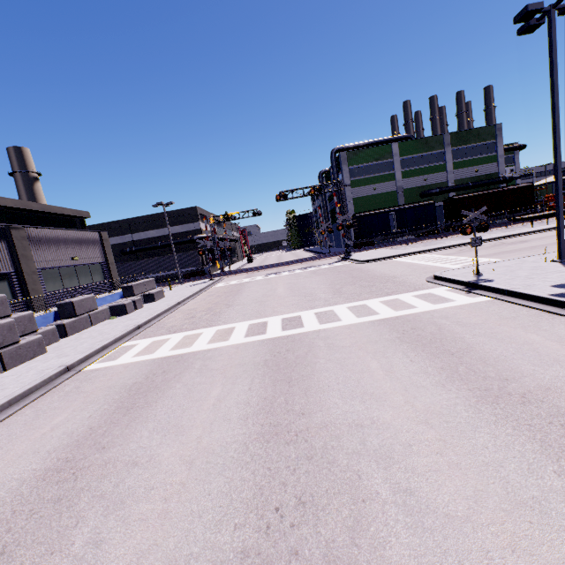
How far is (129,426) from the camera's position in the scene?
580 centimetres

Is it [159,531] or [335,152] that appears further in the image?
[335,152]

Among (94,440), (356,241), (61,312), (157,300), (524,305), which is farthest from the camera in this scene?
(356,241)

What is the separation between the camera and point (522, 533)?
107 inches

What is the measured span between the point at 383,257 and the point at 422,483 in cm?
2444

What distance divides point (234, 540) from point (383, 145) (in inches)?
1950

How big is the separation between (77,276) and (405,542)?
23.8 m

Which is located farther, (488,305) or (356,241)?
(356,241)

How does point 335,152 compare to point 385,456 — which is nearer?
point 385,456

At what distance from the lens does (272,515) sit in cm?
336

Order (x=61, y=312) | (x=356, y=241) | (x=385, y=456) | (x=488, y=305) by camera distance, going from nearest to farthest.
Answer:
1. (x=385, y=456)
2. (x=488, y=305)
3. (x=61, y=312)
4. (x=356, y=241)

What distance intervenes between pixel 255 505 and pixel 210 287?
2617cm

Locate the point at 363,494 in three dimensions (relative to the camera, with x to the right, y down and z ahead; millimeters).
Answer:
(975, 2561, 3408)

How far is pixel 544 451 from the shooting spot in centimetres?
355

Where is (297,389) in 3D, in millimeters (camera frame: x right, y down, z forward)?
(314, 2309, 6082)

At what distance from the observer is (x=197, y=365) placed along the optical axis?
8516 millimetres

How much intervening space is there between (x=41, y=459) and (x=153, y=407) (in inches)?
77.8

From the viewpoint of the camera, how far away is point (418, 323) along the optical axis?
8.68 metres

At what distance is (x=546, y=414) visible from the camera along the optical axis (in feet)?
13.6

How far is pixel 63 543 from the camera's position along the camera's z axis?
347 cm

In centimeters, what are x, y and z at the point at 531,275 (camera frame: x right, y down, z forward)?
(951, -25, 1081)

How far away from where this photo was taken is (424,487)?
11.0 feet

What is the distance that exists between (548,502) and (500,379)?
2604 mm
